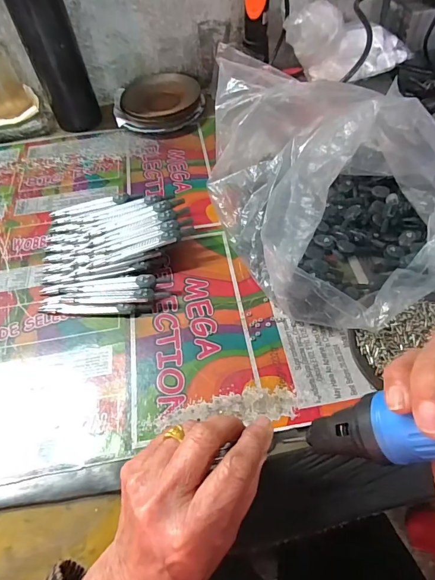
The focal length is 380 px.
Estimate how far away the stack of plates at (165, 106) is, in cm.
56.5
